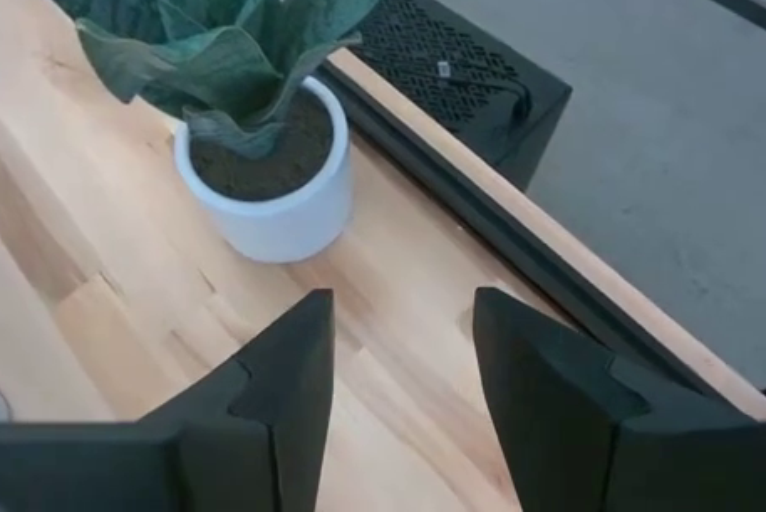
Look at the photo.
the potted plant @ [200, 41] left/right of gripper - left
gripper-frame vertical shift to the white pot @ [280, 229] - down: 57 mm
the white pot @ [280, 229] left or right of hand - left
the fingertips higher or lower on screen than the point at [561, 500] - higher
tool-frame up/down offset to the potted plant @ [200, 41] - up: 47 mm
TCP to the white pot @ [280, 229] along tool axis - 181 mm
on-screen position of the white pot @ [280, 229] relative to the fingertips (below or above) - above
